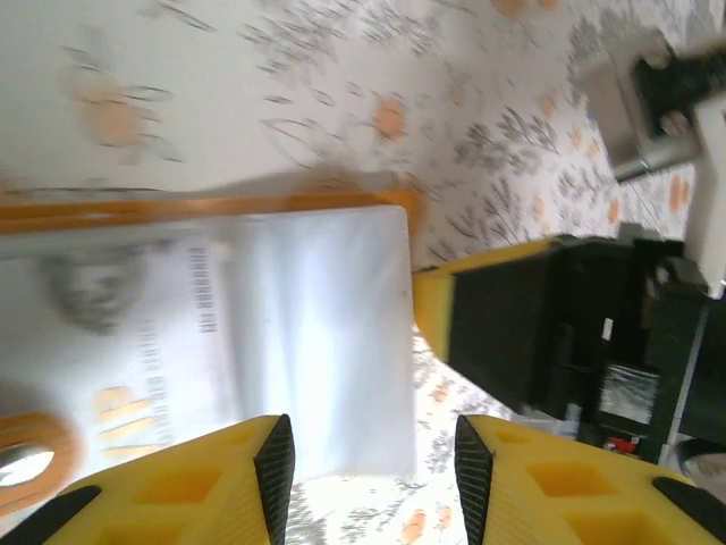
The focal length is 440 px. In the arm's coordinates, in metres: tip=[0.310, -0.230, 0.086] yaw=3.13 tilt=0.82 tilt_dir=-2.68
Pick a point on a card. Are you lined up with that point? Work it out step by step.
Card: at (148, 341)
Spot straight below the gripper: (240, 368)
Error right in the picture ≈ -0.026 m
Error up in the picture ≈ 0.015 m
Picture right, in the arm's axes = (cos(yaw), sin(yaw)) = (cos(3.13), sin(3.13)) = (-1.000, 0.012)
Picture up, in the arm's axes = (-sin(yaw), cos(yaw)) = (-0.012, -1.000)
Move = error right · picture right + error up · picture up = -0.026 · (-1.000, 0.012) + 0.015 · (-0.012, -1.000) = (0.026, -0.015) m
New position = tip + move = (0.310, -0.230) + (0.026, -0.015) = (0.336, -0.245) m
Length of the move = √(0.026² + (-0.015)²) = 0.030 m
Lined up (within 0.02 m)? 0.030 ≥ 0.02, so no
